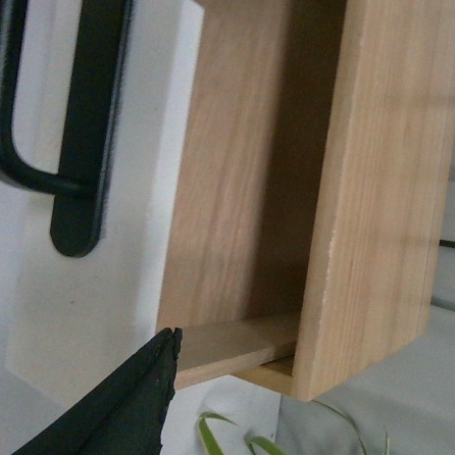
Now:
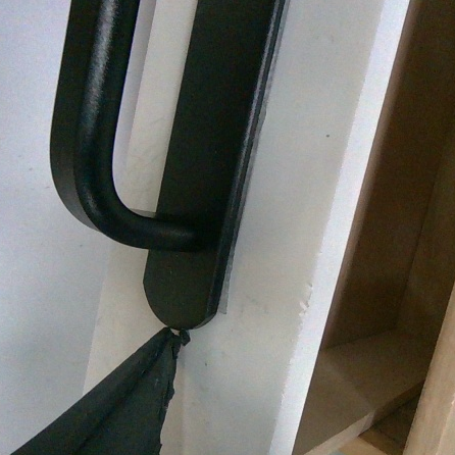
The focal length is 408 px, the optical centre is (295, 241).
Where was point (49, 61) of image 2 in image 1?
out of view
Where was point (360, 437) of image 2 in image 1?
[263, 366]
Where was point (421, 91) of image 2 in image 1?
[302, 106]
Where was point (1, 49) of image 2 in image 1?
out of view
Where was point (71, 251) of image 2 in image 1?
[17, 262]
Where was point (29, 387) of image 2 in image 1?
out of view
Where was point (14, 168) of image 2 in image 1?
out of view
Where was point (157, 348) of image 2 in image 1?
on the gripper
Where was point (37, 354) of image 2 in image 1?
out of view
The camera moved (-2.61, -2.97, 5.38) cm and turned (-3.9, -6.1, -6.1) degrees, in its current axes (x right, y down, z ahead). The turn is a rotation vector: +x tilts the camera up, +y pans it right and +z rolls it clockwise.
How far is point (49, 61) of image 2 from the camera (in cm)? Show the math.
In image 1: out of view, so can't triangulate
Estimated depth ≈ 20.4 cm
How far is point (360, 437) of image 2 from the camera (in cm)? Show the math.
In image 1: (263, 366)
Lens distortion: small
Corrected for the turn = (263, 366) rotated by (3.9, 6.1, 6.1) degrees = (295, 334)
Parallax in y = 334 − 437 = -103 px
Pixels from centre = 334 − 241 = 93 px
Depth = (focal length × move down − pixels from centre × move ahead) / parallax = (408 × (-2.97) − 93 × 5.38) / (-103) = (-1211.76 − 500.34) / (-103) = -1712.1 / (-103) = 16.6 cm
